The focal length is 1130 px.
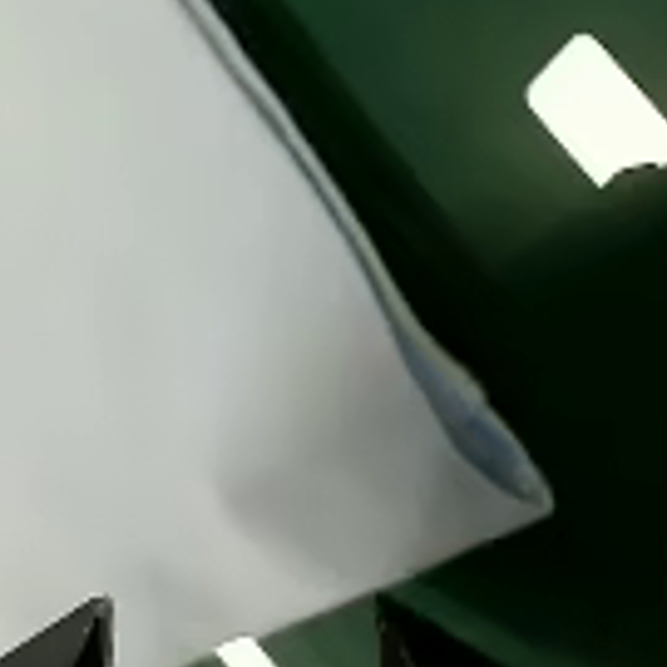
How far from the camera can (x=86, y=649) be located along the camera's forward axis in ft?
0.467

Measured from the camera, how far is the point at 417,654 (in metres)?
0.144

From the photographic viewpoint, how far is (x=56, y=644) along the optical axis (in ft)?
0.462

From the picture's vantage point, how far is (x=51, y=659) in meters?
0.136
